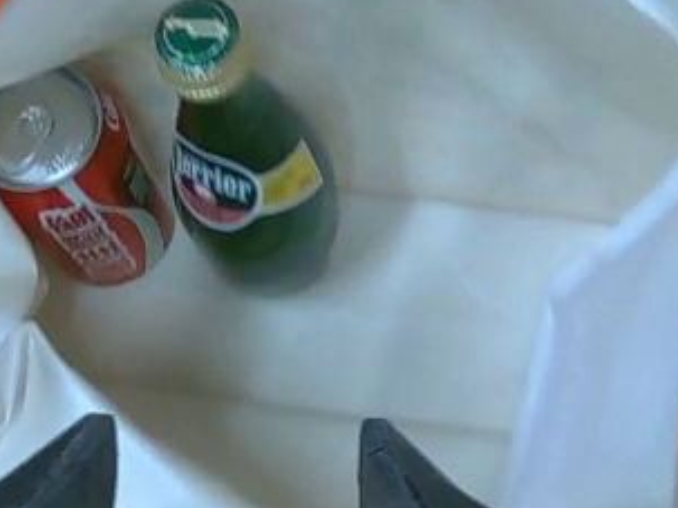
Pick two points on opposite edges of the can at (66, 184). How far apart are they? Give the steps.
Actual span ~ 5.4 cm
Edge pixels: (12, 215), (133, 147)
Apparent span = sqrt((133 - 12)**2 + (215 - 147)**2) = 139 px
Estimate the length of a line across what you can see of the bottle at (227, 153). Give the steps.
Actual span ~ 5.5 cm
Edge pixels: (173, 189), (295, 110)
Apparent span = sqrt((295 - 173)**2 + (189 - 110)**2) = 145 px
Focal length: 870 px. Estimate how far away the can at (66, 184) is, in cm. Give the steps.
Depth = focal length * actual span / apparent span = 870 * 5.4 / 139 = 33.8 cm
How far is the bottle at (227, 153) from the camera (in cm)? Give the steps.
Depth = focal length * actual span / apparent span = 870 * 5.5 / 145 = 33.0 cm
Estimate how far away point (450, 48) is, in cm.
33.2
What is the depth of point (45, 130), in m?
0.328
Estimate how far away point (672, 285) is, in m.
0.217
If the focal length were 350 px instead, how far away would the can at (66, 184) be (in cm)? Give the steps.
Depth = focal length * actual span / apparent span = 350 * 5.4 / 139 = 13.6 cm
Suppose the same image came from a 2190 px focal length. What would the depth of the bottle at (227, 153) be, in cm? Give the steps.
Depth = focal length * actual span / apparent span = 2190 * 5.5 / 145 = 83.1 cm
